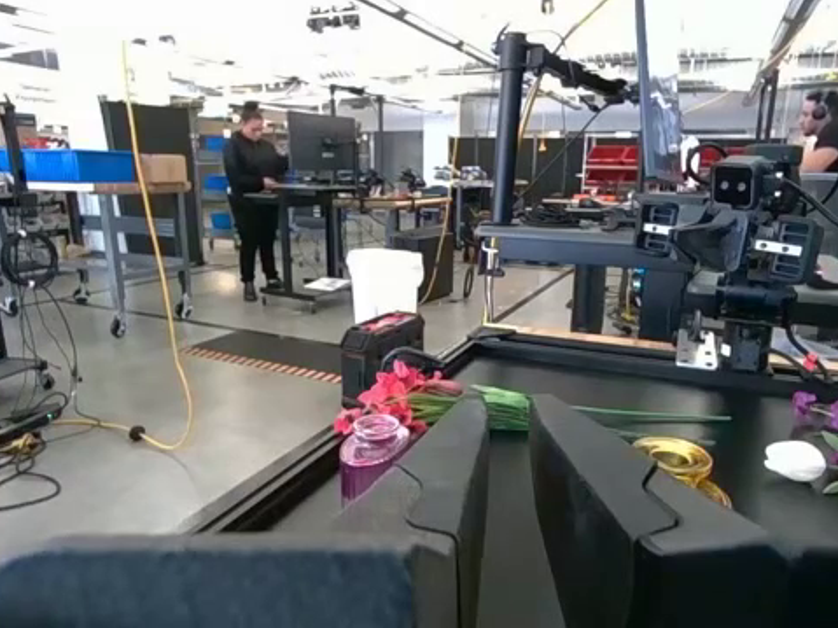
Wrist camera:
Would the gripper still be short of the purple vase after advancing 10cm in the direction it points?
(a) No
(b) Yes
b
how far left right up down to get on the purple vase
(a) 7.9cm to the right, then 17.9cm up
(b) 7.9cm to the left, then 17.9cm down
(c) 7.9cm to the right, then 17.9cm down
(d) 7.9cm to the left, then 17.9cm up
b
